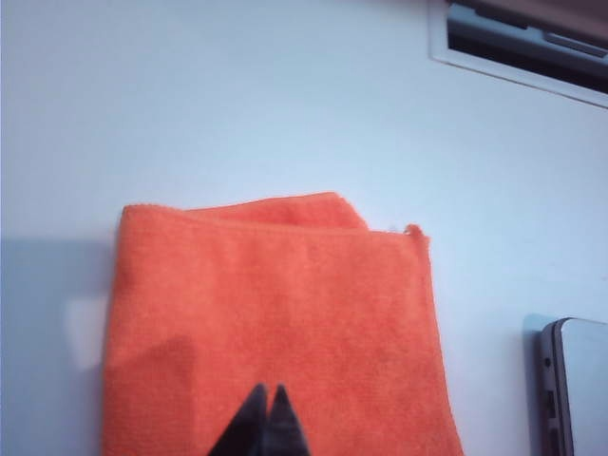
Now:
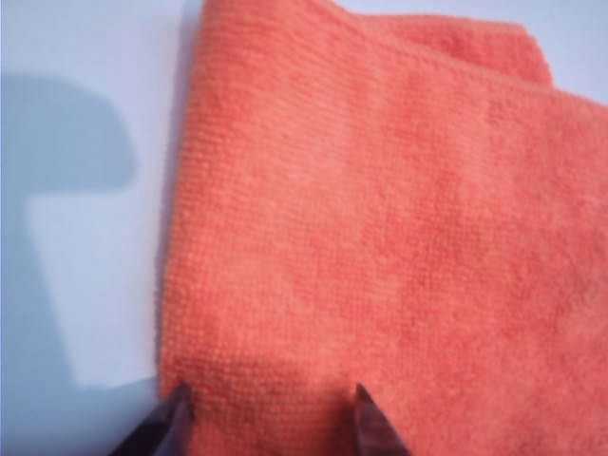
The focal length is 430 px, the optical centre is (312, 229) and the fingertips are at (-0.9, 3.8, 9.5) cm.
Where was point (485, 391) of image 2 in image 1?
[317, 437]
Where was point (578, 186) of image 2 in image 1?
[372, 290]
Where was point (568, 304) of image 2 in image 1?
[376, 370]
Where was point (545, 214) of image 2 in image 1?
[350, 312]
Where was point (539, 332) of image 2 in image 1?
[357, 391]
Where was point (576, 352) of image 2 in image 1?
[386, 404]
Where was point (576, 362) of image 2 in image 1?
[387, 410]
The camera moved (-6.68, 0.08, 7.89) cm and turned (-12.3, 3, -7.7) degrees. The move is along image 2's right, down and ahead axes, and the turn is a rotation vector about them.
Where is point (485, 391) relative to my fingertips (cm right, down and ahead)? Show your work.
In image 1: (317, 437)
Lens distortion: small
Corrected for the turn = (317, 437) rotated by (12.3, -3, 7.7) degrees = (275, 330)
Parallax in x = 275 - 485 = -210 px
Pixels from centre = 275 - 312 = -37 px
Depth = (focal length · move right - pixels from centre · move ahead) / parallax = (430 · (-6.68) - (-37) · 7.89) / (-210) = (-2872.4 - (-291.93)) / (-210) = -2580.47 / (-210) = 12.3 cm
Right of the camera = (x - centre x) · depth / focal length = (485 - 312) · 12.3 / 430 = 4.9 cm
Down from the camera = (y - centre y) · depth / focal length = (391 - 229) · 12.3 / 430 = 4.6 cm
From the fingertips = (right, down, depth) - fingertips = (4.9, 4.6, 12.3) - (-0.9, 3.8, 9.5) = (5.8, 0.8, 2.8) cm
Between the fingers? no
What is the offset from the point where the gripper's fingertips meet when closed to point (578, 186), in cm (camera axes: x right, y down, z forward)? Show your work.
In image 1: (372, 290)
Lens distortion: small
Corrected for the turn = (372, 290) rotated by (12.3, -3, 7.7) degrees = (346, 203)
Parallax in x = 346 - 578 = -232 px
Pixels from centre = 346 - 312 = 34 px
Depth = (focal length · move right - pixels from centre · move ahead) / parallax = (430 · (-6.68) - 34 · 7.89) / (-232) = (-2872.4 - 268.26) / (-232) = -3140.66 / (-232) = 13.5 cm
Right of the camera = (x - centre x) · depth / focal length = (578 - 312) · 13.5 / 430 = 8.4 cm
Down from the camera = (y - centre y) · depth / focal length = (186 - 229) · 13.5 / 430 = -1.4 cm
From the fingertips = (right, down, depth) - fingertips = (8.4, -1.4, 13.5) - (-0.9, 3.8, 9.5) = (9.3, -5.2, 4.0) cm
Between the fingers? no
